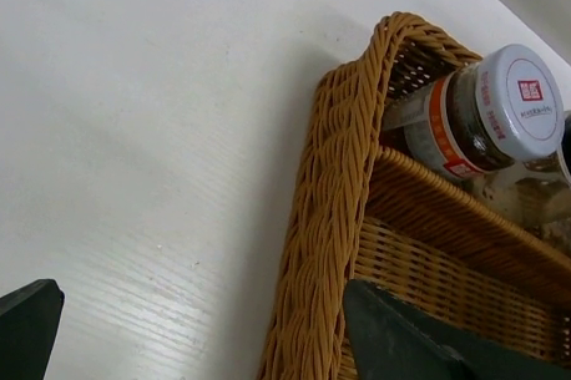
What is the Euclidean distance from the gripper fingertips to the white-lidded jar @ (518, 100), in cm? 20.3 centimetres in a straight line.
